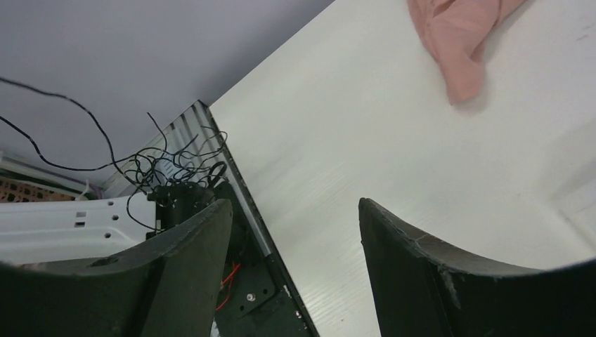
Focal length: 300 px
In this image, the depth of the spot at (x=302, y=215) is roughly 41.9 cm.
The picture puts the spot at (x=50, y=194) at a depth of 60.1 cm.
Seen from the camera, the spot at (x=211, y=258) lies at a depth of 11.3 cm.
The spot at (x=43, y=184) is at a depth of 55.7 cm.
Along the camera's viewing axis, the spot at (x=523, y=176) is 32.0 cm out.
Of the spot at (x=164, y=237) and the spot at (x=180, y=217), the camera is closer to the spot at (x=164, y=237).
